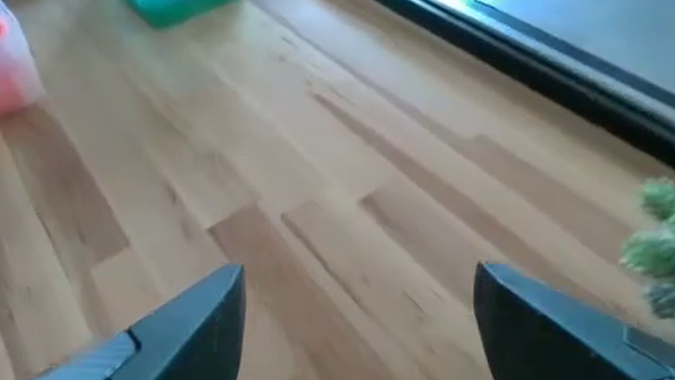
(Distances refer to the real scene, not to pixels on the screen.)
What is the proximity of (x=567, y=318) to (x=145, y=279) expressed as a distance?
0.28 m

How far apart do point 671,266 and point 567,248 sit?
0.11 meters

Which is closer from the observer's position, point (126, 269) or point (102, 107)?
point (126, 269)

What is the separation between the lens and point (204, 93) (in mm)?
437

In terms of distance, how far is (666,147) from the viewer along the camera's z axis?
36.1 cm

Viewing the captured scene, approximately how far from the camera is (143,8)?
0.50 m

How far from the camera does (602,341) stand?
7.1 cm

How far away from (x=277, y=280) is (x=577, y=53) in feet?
6.83

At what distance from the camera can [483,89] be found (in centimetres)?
42.6

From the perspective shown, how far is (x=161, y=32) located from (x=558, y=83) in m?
0.37

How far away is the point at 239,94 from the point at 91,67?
0.15m

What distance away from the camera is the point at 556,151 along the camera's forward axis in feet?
1.23

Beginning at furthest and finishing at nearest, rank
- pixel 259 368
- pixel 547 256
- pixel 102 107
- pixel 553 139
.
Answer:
pixel 102 107
pixel 553 139
pixel 547 256
pixel 259 368

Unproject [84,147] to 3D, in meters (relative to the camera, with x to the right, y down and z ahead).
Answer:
(-0.199, -0.034, 0.395)

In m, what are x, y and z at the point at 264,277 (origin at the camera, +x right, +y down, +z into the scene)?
(-0.045, 0.053, 0.311)

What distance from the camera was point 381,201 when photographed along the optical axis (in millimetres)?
349

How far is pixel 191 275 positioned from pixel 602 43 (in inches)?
86.74

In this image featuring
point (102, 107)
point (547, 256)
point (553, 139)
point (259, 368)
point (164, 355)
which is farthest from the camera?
point (102, 107)

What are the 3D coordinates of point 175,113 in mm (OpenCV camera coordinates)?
(-134, -63, 420)

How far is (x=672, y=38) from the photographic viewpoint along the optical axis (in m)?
2.09

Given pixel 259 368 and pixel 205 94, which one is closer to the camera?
pixel 259 368

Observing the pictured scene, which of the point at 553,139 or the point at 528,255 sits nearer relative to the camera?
the point at 528,255

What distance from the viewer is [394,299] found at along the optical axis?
29.9cm
